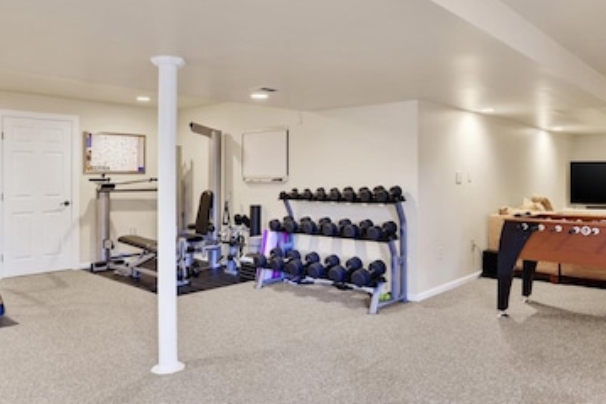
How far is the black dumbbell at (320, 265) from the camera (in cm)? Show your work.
Opposite edges: (305, 264), (340, 263)
Real size ~ 37.2 cm
Size in the image = sqrt((340 - 305)**2 + (264 - 263)**2) = 35 px
Focal length ~ 490 px
Distance from the camera = focal length * real size / size in the image = 490 * 37.2 / 35 = 520.8 cm
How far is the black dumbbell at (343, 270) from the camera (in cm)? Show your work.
Opposite edges: (328, 278), (362, 264)
Real size ~ 37.6 cm
Size in the image = sqrt((362 - 328)**2 + (278 - 264)**2) = 37 px
Distance from the camera = focal length * real size / size in the image = 490 * 37.6 / 37 = 497.9 cm
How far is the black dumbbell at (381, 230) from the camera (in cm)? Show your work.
Opposite edges: (361, 231), (398, 231)
Real size ~ 36.9 cm
Size in the image = 398 - 361 = 37 px
Distance from the camera = focal length * real size / size in the image = 490 * 36.9 / 37 = 488.7 cm
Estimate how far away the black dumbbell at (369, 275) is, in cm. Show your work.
Opposite edges: (349, 282), (386, 269)
Real size ~ 38.2 cm
Size in the image = sqrt((386 - 349)**2 + (282 - 269)**2) = 39 px
Distance from the camera = focal length * real size / size in the image = 490 * 38.2 / 39 = 479.9 cm
